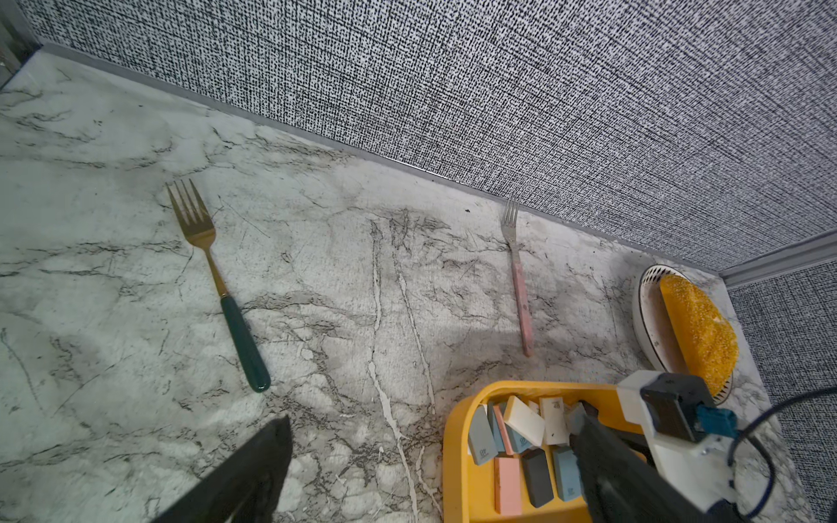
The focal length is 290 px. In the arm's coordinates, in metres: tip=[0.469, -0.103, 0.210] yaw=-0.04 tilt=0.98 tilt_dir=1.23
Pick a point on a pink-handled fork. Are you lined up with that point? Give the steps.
Pink-handled fork: at (510, 215)
Going straight down, the gripper lands at: (338, 421)
Error right in the picture ~ 0.213 m
Error up in the picture ~ 0.255 m
Picture right, in the arm's axes = (cos(yaw), sin(yaw)) = (cos(-0.04), sin(-0.04)) = (0.999, -0.040)
Picture up, in the arm's axes = (-sin(yaw), cos(yaw)) = (0.040, 0.999)
Move = error right * picture right + error up * picture up = 0.213 * (0.999, -0.040) + 0.255 * (0.040, 0.999) = (0.223, 0.246) m
Goal = tip + move = (0.469, -0.103) + (0.223, 0.246) = (0.692, 0.143) m
Distance to move = sqrt(0.223**2 + 0.246**2) = 0.332 m
Lined up (within 0.02 m)? 0.332 >= 0.02, so no
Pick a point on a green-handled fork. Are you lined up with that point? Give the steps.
Green-handled fork: at (193, 219)
Going straight down, the gripper lands at: (338, 421)
Error right in the picture ~ -0.149 m
Error up in the picture ~ 0.156 m
Picture right, in the arm's axes = (cos(yaw), sin(yaw)) = (cos(-0.04), sin(-0.04)) = (0.999, -0.040)
Picture up, in the arm's axes = (-sin(yaw), cos(yaw)) = (0.040, 0.999)
Move = error right * picture right + error up * picture up = -0.149 * (0.999, -0.040) + 0.156 * (0.040, 0.999) = (-0.143, 0.162) m
Goal = tip + move = (0.469, -0.103) + (-0.143, 0.162) = (0.326, 0.059) m
Distance to move = sqrt((-0.143)**2 + 0.162**2) = 0.216 m
Lined up (within 0.02 m)? 0.216 >= 0.02, so no
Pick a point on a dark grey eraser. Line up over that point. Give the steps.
Dark grey eraser: at (481, 438)
Going straight down, the gripper lands at: (338, 421)
Error right in the picture ~ 0.132 m
Error up in the picture ~ -0.013 m
Picture right, in the arm's axes = (cos(yaw), sin(yaw)) = (cos(-0.04), sin(-0.04)) = (0.999, -0.040)
Picture up, in the arm's axes = (-sin(yaw), cos(yaw)) = (0.040, 0.999)
Move = error right * picture right + error up * picture up = 0.132 * (0.999, -0.040) + (-0.013) * (0.040, 0.999) = (0.131, -0.018) m
Goal = tip + move = (0.469, -0.103) + (0.131, -0.018) = (0.600, -0.121) m
Distance to move = sqrt(0.131**2 + (-0.018)**2) = 0.132 m
Already lined up (within 0.02 m)? 0.132 >= 0.02, so no
